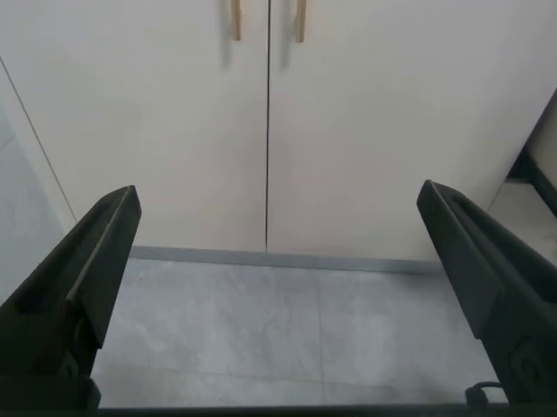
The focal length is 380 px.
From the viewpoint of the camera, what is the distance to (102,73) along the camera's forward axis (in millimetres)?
546

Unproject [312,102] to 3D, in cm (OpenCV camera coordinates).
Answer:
(5.0, -16.0, 57.2)

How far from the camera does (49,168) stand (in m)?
0.68

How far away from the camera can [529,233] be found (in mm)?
752

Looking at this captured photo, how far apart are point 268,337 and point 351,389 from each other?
197 mm

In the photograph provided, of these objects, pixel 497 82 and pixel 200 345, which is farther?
pixel 200 345

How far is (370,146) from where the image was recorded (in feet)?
2.05

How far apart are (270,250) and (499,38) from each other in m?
0.55

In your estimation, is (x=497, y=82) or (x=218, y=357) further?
(x=218, y=357)

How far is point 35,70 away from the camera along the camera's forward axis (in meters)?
0.54

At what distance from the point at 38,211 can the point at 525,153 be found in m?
0.89

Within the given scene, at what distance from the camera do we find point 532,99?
0.56 meters

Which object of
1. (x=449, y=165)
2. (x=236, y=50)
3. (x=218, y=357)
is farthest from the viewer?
(x=218, y=357)

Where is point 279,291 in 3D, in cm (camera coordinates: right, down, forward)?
(-0.1, 20.1, 91.2)

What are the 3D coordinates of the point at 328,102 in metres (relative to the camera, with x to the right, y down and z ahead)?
(0.074, -0.159, 0.572)

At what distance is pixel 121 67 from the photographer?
1.764 feet

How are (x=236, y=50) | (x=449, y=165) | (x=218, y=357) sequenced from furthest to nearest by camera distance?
(x=218, y=357) → (x=449, y=165) → (x=236, y=50)

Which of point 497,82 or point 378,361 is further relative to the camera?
point 378,361

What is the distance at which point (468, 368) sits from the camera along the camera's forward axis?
78.2cm

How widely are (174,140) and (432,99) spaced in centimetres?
40.8

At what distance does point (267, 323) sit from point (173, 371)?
22.5 centimetres

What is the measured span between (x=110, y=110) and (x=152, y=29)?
0.16m

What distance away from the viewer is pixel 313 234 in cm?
78.8
